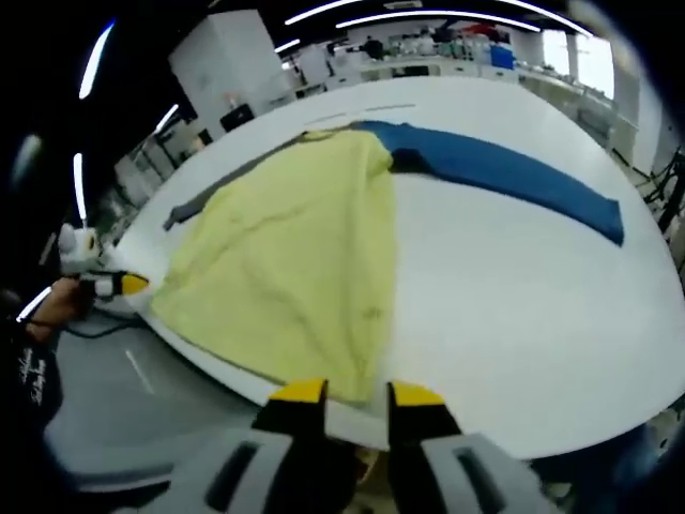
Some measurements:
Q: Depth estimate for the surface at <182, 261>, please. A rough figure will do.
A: Roughly 281 millimeters from the viewpoint.
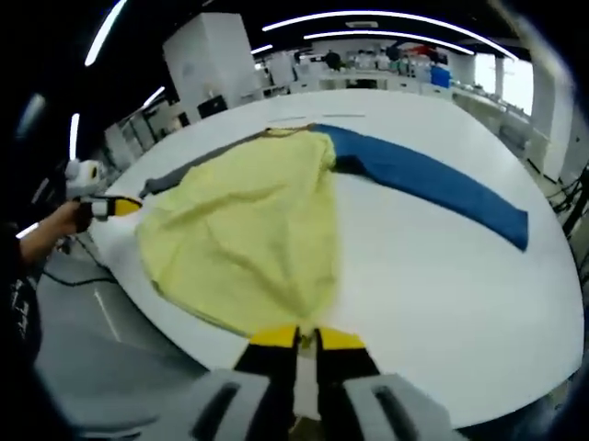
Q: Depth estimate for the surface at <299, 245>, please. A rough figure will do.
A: Roughly 158 millimeters from the viewpoint.
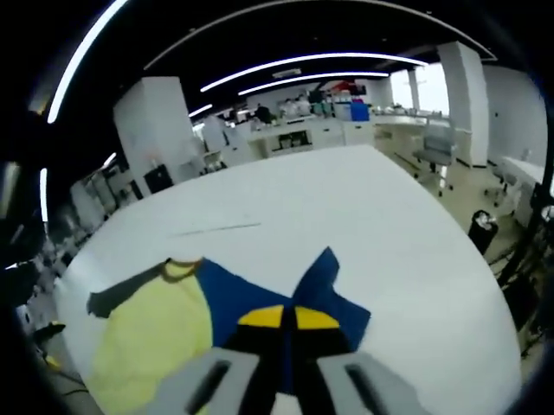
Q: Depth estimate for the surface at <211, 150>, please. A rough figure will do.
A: Roughly 2193 millimeters from the viewpoint.
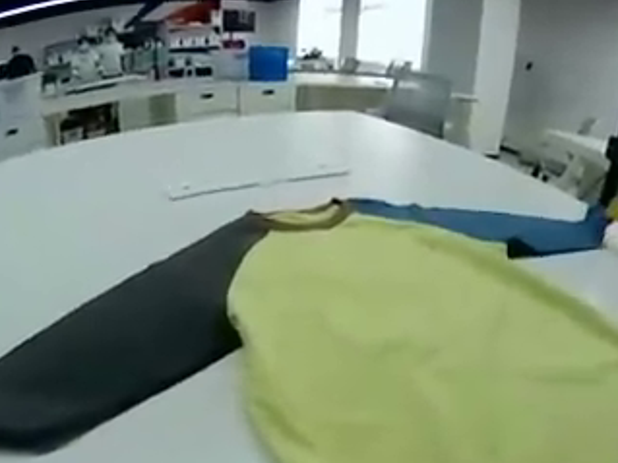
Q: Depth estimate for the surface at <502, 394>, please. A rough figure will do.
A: Roughly 247 millimeters from the viewpoint.
